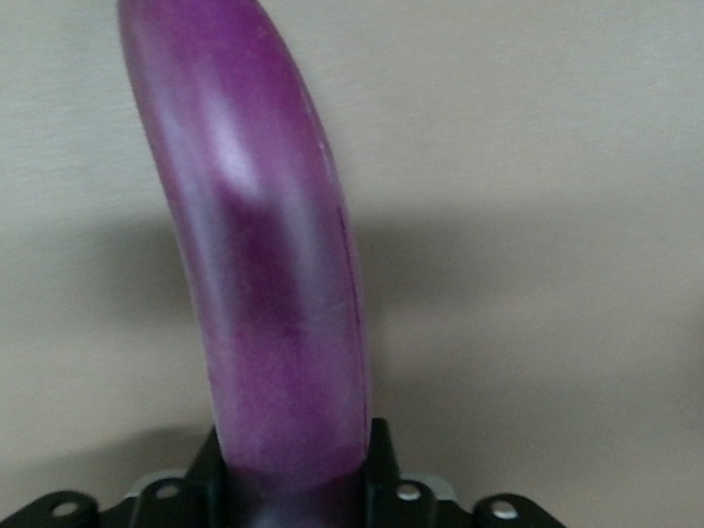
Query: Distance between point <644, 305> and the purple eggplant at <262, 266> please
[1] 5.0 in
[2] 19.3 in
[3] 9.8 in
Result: [1] 5.0 in
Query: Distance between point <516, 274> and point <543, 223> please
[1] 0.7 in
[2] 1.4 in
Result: [1] 0.7 in
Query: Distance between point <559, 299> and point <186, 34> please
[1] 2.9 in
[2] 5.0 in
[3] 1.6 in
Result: [2] 5.0 in
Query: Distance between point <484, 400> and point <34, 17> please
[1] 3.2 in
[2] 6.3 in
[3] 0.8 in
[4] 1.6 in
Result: [2] 6.3 in
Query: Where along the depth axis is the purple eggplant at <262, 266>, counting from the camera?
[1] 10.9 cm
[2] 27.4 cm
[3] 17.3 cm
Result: [1] 10.9 cm
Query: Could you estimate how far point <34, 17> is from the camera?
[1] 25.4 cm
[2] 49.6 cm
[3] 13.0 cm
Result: [3] 13.0 cm
